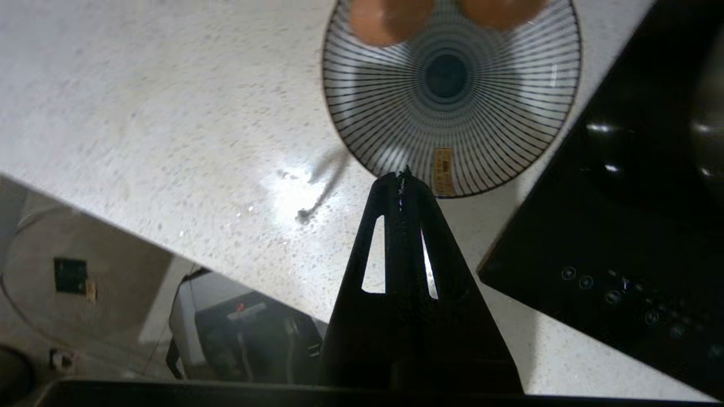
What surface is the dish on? It is on a pale, speckled counter.
How far into the scene is the unreadable orange label near (443, 164), counting from the camera (inches)? Just the number. 11.0
How far off is the spot at (497, 66) from whoever took this picture (inches)? Just the number. 10.7
what is distance between the unreadable orange label near (443, 164) and the counter near (142, 85)
(in inches) Just the number. 9.4
How distant is the spot at (707, 112) from the striped plate near (396, 119) (inches)? Just the number. 9.2
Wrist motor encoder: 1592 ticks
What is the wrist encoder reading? 1592 ticks
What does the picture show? A black gripper is over a pale speckled counter, near a striped dish with rounded brownish-orange items in it.
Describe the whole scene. A striped round dish holding two brownish-orange, rounded items sits on a pale speckled counter, next to a black panel with control markings. A black gripper reaches in from the bottom edge. Beyond the counter's edge, the floor and some objects are visible lower down.
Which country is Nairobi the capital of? Kenya
